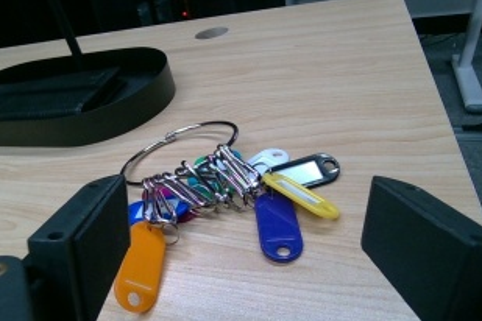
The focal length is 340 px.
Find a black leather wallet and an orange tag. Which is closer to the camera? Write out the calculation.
Black leather wallet: at (58, 95), depth ≈ 35.4 cm
Orange tag: at (139, 275), depth ≈ 16.4 cm
Compare the depths: 16.4 < 35.4
Answer: orange tag
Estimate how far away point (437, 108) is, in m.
0.239
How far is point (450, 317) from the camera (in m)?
0.069
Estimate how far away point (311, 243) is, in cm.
17.3
